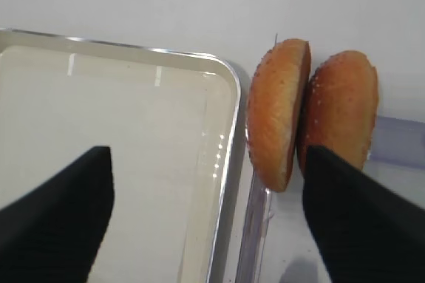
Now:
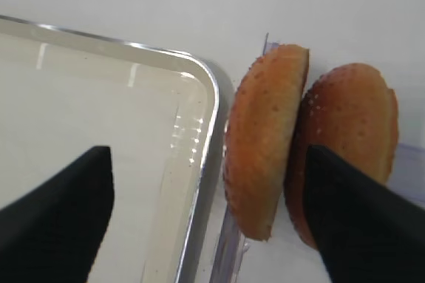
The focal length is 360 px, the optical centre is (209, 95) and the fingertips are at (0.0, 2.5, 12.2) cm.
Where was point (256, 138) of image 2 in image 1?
[268, 105]
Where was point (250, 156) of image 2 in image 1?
[265, 117]
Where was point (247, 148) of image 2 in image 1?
[262, 112]
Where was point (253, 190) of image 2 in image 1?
[269, 143]
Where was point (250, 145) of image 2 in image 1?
[264, 110]
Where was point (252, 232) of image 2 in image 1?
[272, 181]
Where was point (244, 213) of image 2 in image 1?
[264, 165]
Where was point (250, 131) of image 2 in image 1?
[264, 101]
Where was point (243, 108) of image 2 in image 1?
[258, 86]
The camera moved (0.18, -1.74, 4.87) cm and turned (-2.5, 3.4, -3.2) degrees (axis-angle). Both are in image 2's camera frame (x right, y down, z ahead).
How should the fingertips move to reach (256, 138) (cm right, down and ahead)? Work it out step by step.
Same point in image 1: (268, 105)
Lens distortion: small
With the camera's turn undone = (268, 105) rotated by (2.5, -3.4, 3.2) degrees = (246, 92)
Parallax in y = 92 - 138 = -46 px
Pixels from centre = 92 - 95 = -3 px
Depth = (focal length * move down - pixels from centre * move ahead) / parallax = (360 * (-1.74) - (-3) * 4.87) / (-46) = (-626.4 - (-14.61)) / (-46) = -611.79 / (-46) = 13.3 cm
Right of the camera = (x - centre x) * depth / focal length = (256 - 209) * 13.3 / 360 = 1.7 cm
Down from the camera = (y - centre y) * depth / focal length = (138 - 95) * 13.3 / 360 = 1.6 cm
Offset = (right, down, depth) - fingertips = (1.7, 1.6, 13.3) - (0.0, 2.5, 12.2) = (1.7, -0.9, 1.1) cm
Would the fingertips close on that exact spot? maybe
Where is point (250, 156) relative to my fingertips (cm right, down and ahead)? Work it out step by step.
Same point in image 1: (265, 117)
Lens distortion: small
With the camera's turn undone = (265, 117) rotated by (2.5, -3.4, 3.2) degrees = (242, 104)
Parallax in y = 104 - 156 = -52 px
Pixels from centre = 104 - 95 = 9 px
Depth = (focal length * move down - pixels from centre * move ahead) / parallax = (360 * (-1.74) - 9 * 4.87) / (-52) = (-626.4 - 43.83) / (-52) = -670.23 / (-52) = 12.9 cm
Right of the camera = (x - centre x) * depth / focal length = (250 - 209) * 12.9 / 360 = 1.5 cm
Down from the camera = (y - centre y) * depth / focal length = (156 - 95) * 12.9 / 360 = 2.2 cm
Offset = (right, down, depth) - fingertips = (1.5, 2.2, 12.9) - (0.0, 2.5, 12.2) = (1.5, -0.3, 0.7) cm
Would the fingertips close on that exact spot? maybe
